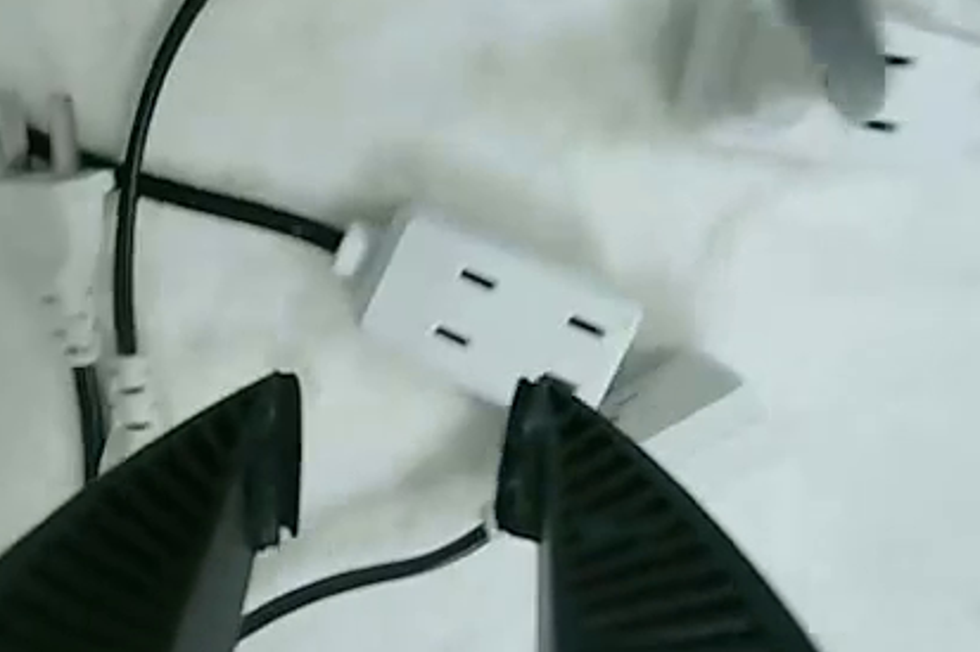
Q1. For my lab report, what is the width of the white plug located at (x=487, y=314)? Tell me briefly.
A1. 2.6 cm or so.

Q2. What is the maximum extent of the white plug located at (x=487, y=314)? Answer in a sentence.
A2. That's around 5.6 cm.

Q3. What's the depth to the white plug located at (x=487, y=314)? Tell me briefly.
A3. Close to 20.1 cm.

